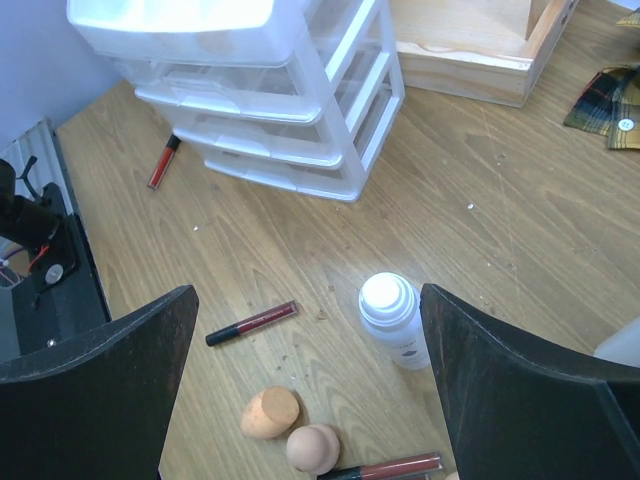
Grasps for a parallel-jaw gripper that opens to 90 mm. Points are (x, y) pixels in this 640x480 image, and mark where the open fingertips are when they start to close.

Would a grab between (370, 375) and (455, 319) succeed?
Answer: No

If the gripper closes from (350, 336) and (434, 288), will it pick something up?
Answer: Yes

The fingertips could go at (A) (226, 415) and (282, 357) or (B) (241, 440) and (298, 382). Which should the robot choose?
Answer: B

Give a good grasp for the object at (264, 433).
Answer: [[259, 389], [288, 447]]

